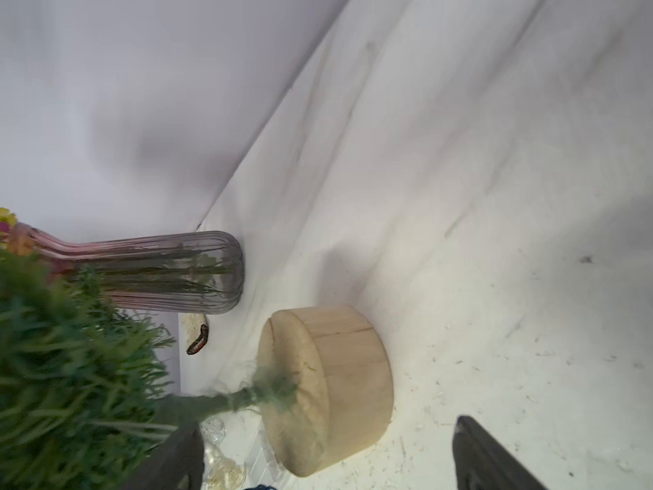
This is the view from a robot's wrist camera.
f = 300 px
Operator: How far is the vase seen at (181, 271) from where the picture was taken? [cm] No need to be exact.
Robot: 35 cm
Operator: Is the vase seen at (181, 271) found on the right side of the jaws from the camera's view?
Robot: No
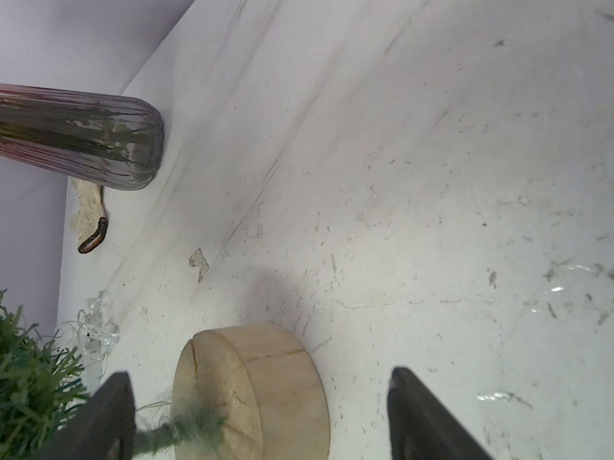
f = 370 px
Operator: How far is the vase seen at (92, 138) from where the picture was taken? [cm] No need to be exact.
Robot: 38 cm
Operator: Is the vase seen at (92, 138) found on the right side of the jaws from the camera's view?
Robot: No
